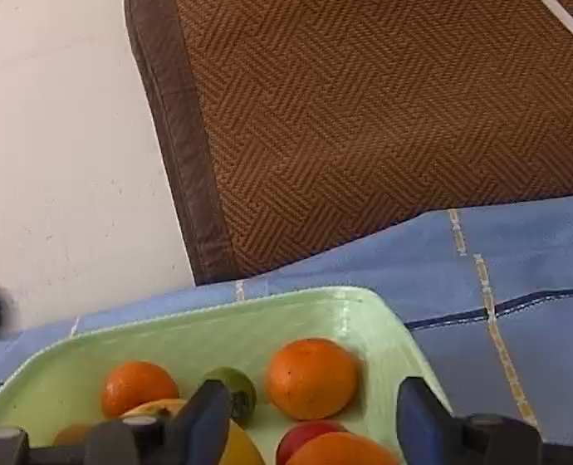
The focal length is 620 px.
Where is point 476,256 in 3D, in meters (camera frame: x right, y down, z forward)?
(0.124, 0.015, 0.393)

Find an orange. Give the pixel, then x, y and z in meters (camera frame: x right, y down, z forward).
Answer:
[337,462], at (0.015, 0.071, 0.181)

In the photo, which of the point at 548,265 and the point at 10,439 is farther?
the point at 548,265

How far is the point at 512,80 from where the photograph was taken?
41.9 centimetres

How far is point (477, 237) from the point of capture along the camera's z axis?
43.0 centimetres

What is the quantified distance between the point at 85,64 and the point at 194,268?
187mm

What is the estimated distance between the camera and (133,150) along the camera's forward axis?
0.48 m

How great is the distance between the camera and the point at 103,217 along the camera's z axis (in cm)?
49.9

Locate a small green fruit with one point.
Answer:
[233,392]

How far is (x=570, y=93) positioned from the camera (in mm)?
417

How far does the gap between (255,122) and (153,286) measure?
166 mm

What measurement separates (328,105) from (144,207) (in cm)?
16.9

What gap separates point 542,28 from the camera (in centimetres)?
40.6

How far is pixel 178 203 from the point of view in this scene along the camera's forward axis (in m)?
0.47

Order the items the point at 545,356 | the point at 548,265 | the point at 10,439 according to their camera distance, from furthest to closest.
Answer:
the point at 548,265 → the point at 545,356 → the point at 10,439

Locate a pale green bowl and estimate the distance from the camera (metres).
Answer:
(192,321), 0.317 metres

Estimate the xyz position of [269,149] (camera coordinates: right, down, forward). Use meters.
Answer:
(-0.013, -0.060, 0.449)

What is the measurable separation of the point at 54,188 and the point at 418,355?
15.09 inches

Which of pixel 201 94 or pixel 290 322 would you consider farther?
pixel 201 94

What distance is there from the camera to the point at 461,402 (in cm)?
27.6
